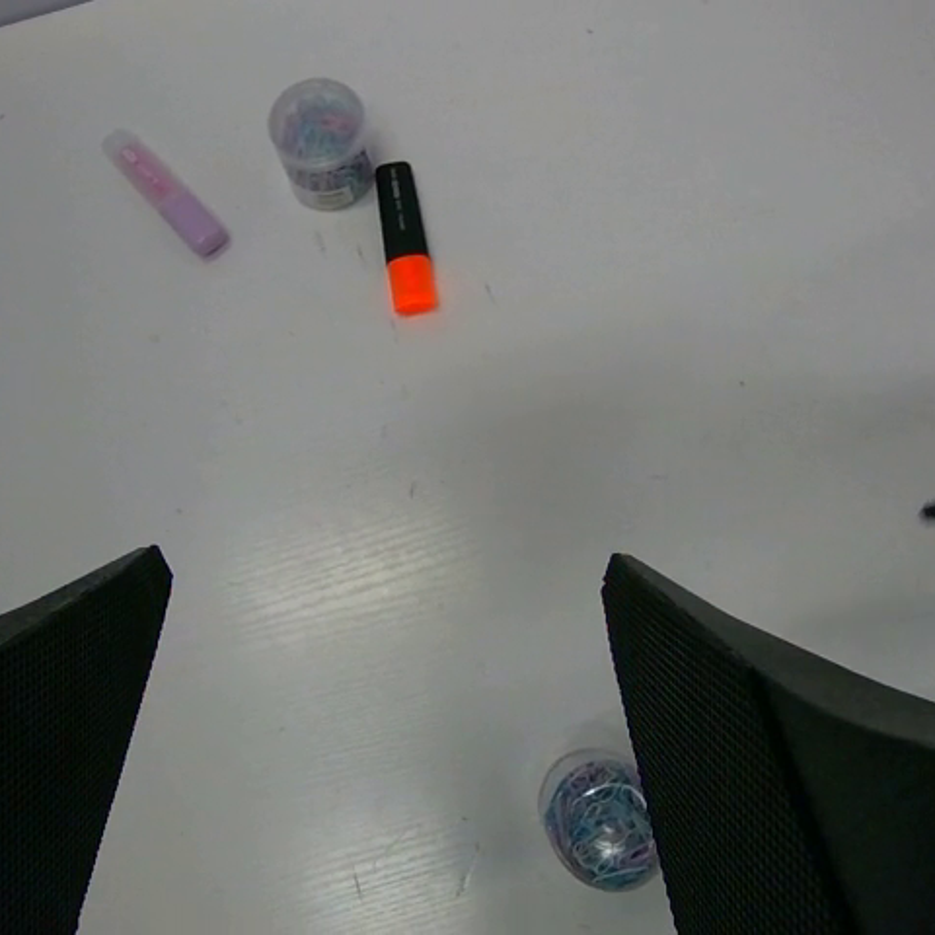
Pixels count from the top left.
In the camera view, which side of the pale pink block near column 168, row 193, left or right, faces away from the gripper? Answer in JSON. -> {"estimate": "left"}
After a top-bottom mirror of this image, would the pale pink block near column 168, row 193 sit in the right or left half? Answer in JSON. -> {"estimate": "left"}
